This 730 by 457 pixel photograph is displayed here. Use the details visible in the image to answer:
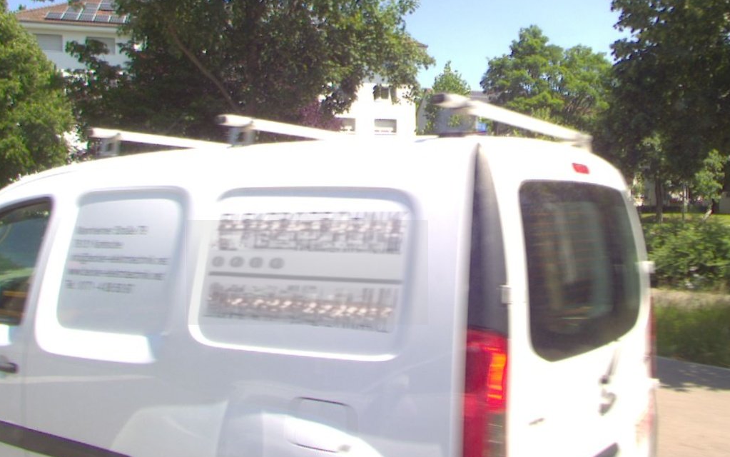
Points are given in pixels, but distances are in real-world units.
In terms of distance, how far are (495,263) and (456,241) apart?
158mm

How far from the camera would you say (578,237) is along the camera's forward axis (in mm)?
2989

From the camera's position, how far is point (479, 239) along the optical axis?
6.19ft

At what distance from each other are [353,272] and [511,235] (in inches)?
19.3

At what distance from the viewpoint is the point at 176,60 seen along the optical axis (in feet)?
57.7

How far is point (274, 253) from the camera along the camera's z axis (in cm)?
234

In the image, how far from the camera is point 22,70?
32.5 m

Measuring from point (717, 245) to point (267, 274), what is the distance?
31.3 ft

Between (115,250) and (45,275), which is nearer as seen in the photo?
(115,250)

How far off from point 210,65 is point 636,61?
36.9 ft

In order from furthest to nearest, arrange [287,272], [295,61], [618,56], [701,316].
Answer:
[295,61] → [618,56] → [701,316] → [287,272]

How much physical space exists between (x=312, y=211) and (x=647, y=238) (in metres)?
1.60

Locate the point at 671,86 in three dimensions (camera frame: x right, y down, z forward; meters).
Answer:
(6.12, -2.73, 13.50)

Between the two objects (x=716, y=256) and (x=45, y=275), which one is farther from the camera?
(x=716, y=256)

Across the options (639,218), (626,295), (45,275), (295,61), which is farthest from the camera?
(295,61)

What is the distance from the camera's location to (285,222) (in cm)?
229

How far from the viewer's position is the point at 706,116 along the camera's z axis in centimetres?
1353

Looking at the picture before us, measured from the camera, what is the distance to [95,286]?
283cm

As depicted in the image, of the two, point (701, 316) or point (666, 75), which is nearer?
point (701, 316)

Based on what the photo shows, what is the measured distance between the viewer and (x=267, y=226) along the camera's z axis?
93.9 inches

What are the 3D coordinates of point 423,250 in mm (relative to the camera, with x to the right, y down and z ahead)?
(173, 62, 2035)

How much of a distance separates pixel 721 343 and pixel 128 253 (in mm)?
5374

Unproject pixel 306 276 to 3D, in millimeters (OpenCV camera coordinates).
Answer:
(-183, 145, 2244)
